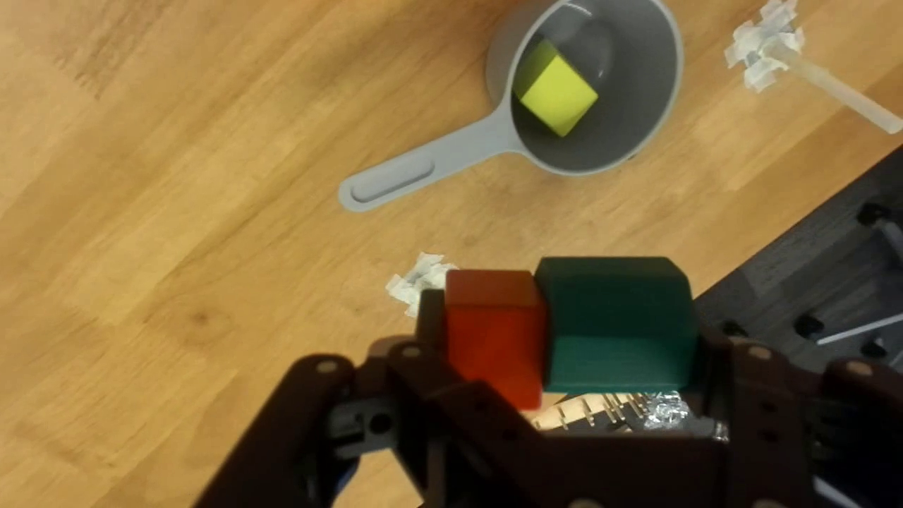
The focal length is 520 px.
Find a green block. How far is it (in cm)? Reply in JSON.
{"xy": [619, 298], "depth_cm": 13.9}
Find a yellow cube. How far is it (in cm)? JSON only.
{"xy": [553, 90], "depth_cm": 26.1}
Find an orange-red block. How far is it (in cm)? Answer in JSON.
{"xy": [494, 298], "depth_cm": 14.3}
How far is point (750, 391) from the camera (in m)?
0.099
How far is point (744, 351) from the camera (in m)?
0.122
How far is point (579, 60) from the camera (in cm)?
28.5
